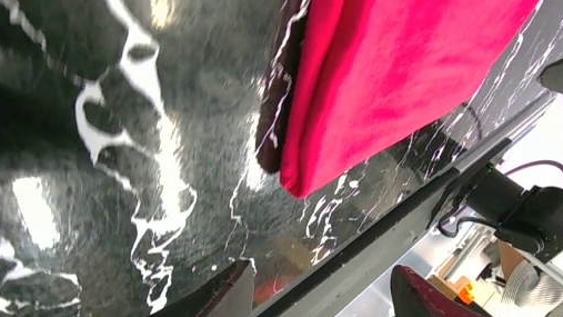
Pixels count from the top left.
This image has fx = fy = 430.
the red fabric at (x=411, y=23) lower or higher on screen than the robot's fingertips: higher
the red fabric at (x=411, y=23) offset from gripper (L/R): right by 35 millimetres
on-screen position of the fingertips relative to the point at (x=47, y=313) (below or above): above
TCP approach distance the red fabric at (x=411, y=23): 91 millimetres
